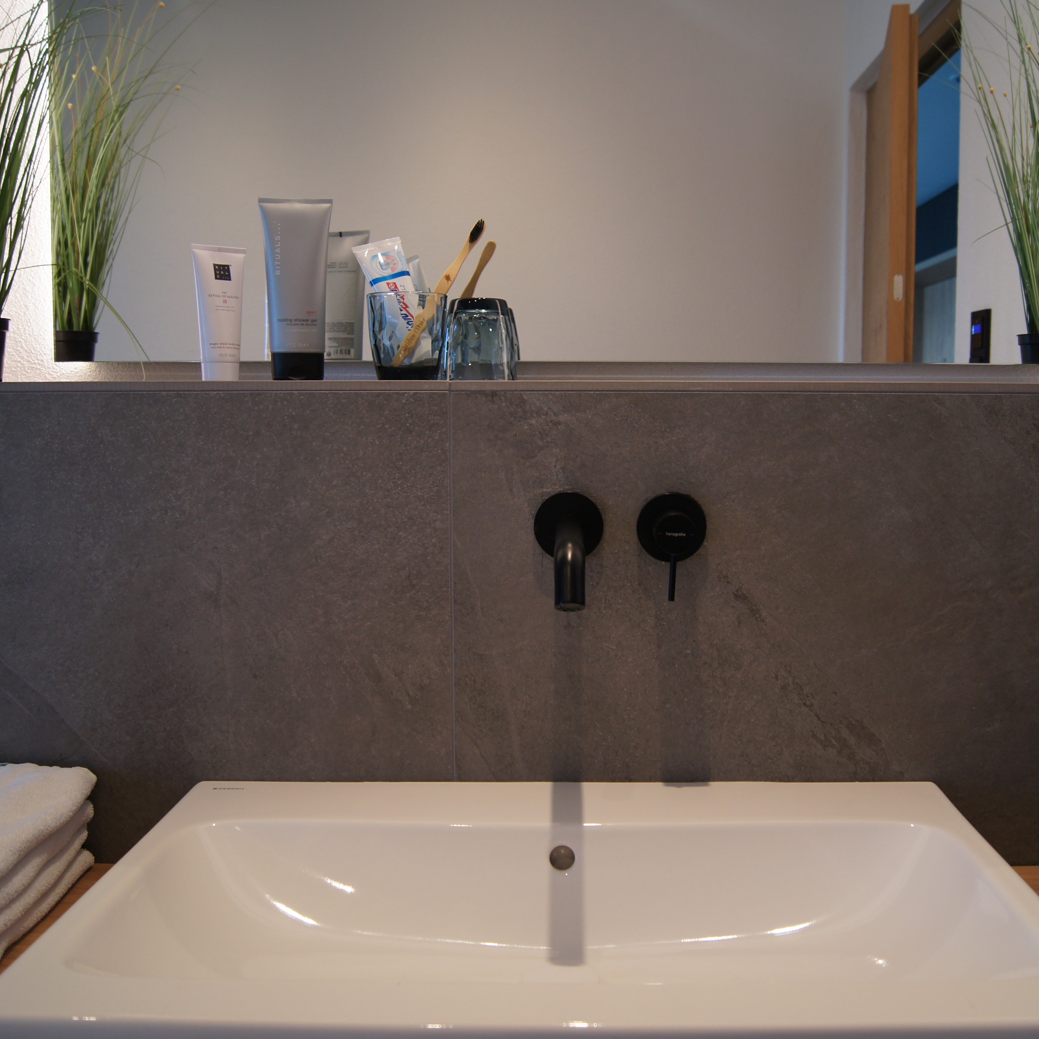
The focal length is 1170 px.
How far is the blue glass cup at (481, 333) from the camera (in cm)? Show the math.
Edge pixels: (481, 297), (481, 379)
Actual size: about 8.9 cm
Size in pixels = 379 - 297 = 82 px
Depth = focal length * actual size / size in pixels = 1170 * 8.9 / 82 = 127.0 cm
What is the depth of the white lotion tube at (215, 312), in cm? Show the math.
Edge pixels: (218, 245), (218, 380)
Actual size: about 13.8 cm
Size in pixels = 380 - 245 = 135 px
Depth = focal length * actual size / size in pixels = 1170 * 13.8 / 135 = 119.6 cm
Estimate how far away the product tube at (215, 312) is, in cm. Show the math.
Edge pixels: (218, 246), (218, 380)
Actual size: about 13.7 cm
Size in pixels = 380 - 246 = 134 px
Depth = focal length * actual size / size in pixels = 1170 * 13.7 / 134 = 119.6 cm
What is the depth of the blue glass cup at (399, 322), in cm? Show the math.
Edge pixels: (406, 291), (406, 379)
Actual size: about 9.0 cm
Size in pixels = 379 - 291 = 88 px
Depth = focal length * actual size / size in pixels = 1170 * 9.0 / 88 = 119.7 cm
